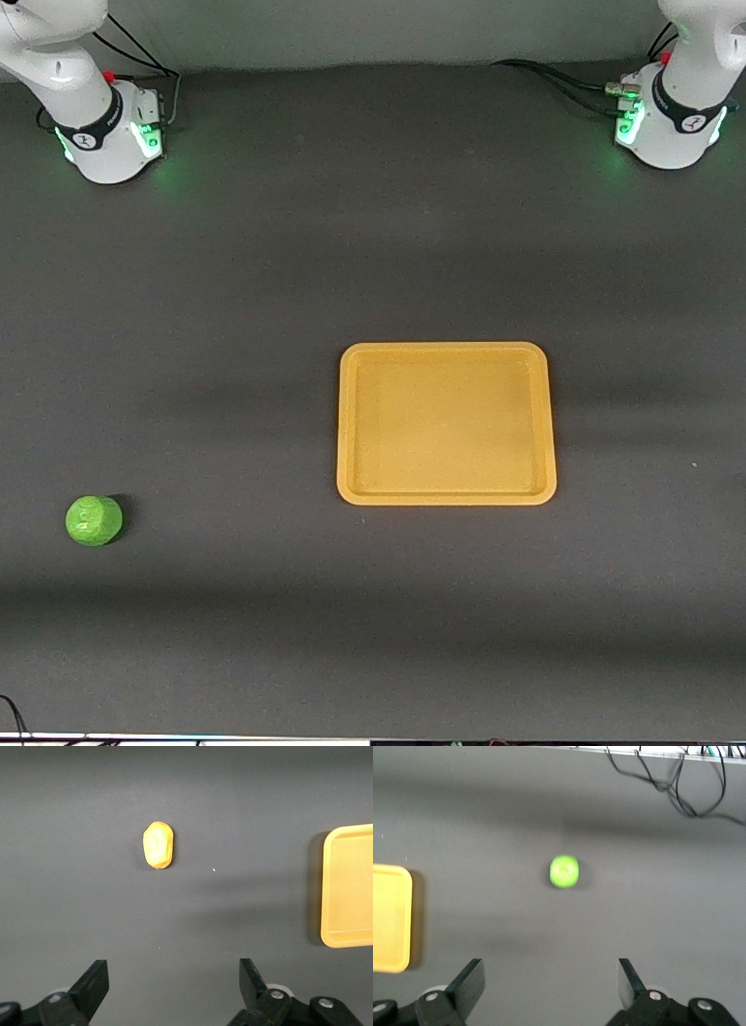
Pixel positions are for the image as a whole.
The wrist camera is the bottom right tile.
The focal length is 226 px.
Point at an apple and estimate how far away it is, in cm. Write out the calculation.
Position in the image: (564, 871)
Edges: (564, 854), (564, 888)
Apparent size = 888 - 854 = 34 px
Physical size ≈ 7.5 cm
Distance = focal length * physical size / apparent size = 226 * 7.5 / 34 = 49.9 cm
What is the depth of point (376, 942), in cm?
58.4
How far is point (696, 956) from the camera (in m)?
0.573
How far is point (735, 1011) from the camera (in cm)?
58.4
